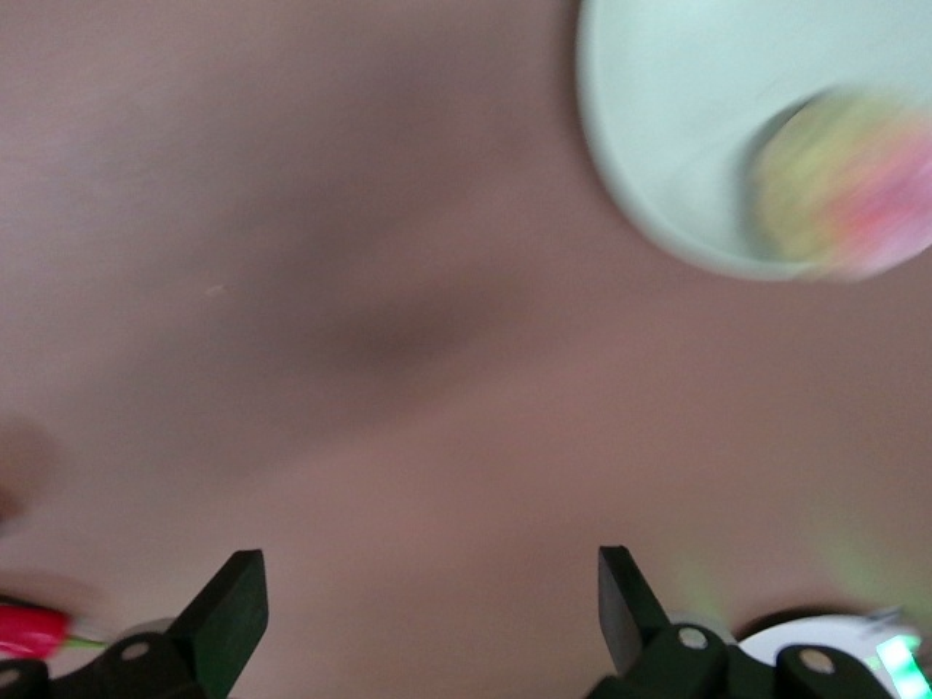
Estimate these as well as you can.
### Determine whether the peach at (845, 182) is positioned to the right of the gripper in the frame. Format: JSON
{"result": true}

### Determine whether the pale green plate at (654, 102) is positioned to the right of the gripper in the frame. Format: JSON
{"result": true}

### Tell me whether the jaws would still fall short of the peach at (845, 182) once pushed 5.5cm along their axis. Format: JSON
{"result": true}

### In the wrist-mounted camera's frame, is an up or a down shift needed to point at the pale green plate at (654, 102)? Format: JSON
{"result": "up"}

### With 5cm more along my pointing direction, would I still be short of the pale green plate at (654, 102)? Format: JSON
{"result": true}

